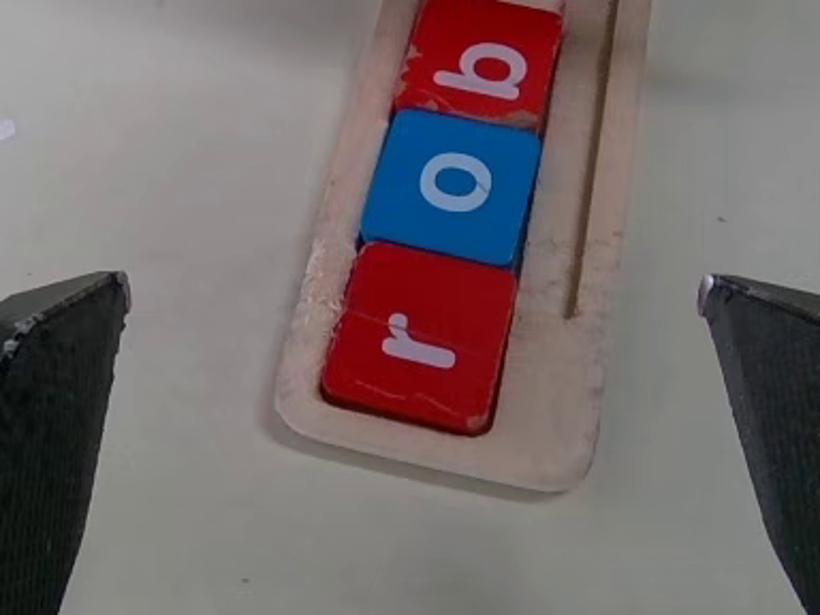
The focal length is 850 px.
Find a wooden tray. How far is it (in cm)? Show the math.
Position in the image: (611, 154)
Opposite edges: (349, 100), (629, 168)
Size in pixels = sqrt((629 - 349)^2 + (168 - 100)^2) = 288 px
Actual size: about 6.0 cm
Distance = focal length * actual size / size in pixels = 850 * 6.0 / 288 = 17.7 cm
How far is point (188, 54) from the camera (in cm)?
19.6
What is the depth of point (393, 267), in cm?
16.0
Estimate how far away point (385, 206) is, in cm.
16.6
